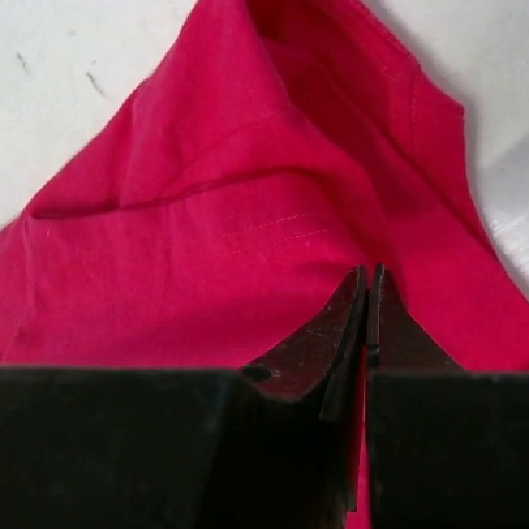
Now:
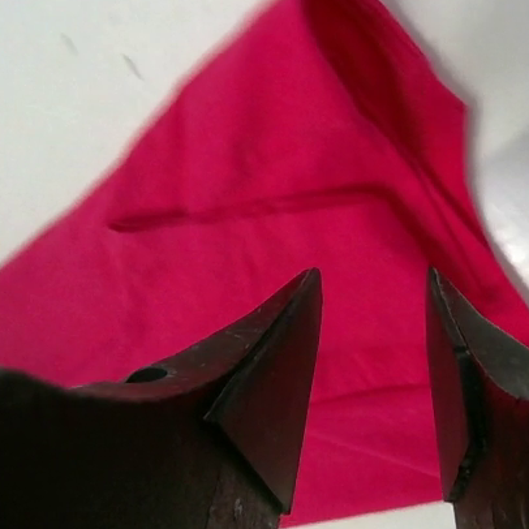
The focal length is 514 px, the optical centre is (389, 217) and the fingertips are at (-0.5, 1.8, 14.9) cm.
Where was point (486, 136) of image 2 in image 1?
[488, 140]
